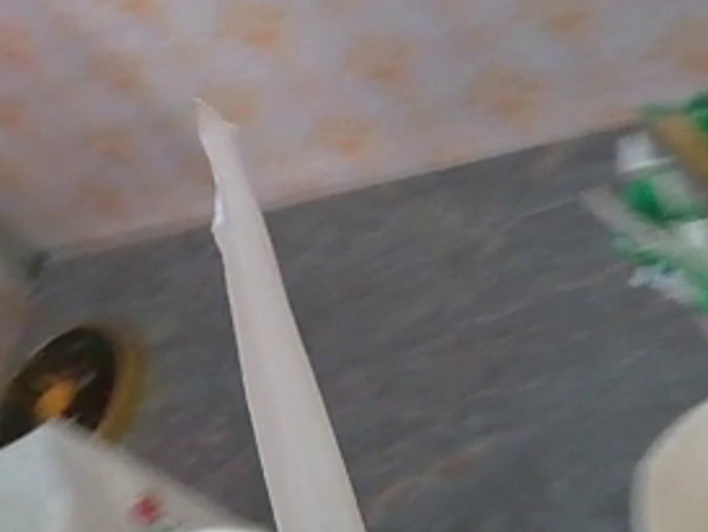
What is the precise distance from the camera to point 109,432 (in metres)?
0.805

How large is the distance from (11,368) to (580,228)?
57.5cm

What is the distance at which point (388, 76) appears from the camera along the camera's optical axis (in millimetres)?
752

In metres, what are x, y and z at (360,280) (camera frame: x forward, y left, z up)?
(0.767, -0.005, -0.011)

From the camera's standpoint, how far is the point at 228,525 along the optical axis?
484 millimetres

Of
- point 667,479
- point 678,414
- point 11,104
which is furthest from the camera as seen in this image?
point 11,104

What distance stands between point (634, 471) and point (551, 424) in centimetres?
6.2

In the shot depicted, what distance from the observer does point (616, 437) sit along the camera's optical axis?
0.577 metres

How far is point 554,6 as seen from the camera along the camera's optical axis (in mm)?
665

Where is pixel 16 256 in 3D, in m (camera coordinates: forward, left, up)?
(1.056, 0.348, 0.009)

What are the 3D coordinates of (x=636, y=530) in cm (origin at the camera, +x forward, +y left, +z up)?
(53.9, -15.4, -14.4)

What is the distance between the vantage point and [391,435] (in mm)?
667

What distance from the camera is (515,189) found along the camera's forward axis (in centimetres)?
73.1

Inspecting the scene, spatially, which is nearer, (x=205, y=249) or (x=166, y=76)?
(x=166, y=76)

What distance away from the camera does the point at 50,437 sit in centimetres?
41.3

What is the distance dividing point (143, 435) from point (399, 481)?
9.90 inches

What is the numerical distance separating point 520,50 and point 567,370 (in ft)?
0.755

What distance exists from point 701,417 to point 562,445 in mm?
236

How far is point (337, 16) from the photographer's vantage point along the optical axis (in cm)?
71.4

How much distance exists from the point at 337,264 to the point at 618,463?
0.981ft

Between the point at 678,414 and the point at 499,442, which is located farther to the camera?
the point at 499,442

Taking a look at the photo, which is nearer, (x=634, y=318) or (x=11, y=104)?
(x=634, y=318)

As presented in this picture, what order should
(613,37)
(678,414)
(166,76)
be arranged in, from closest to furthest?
(678,414) < (613,37) < (166,76)
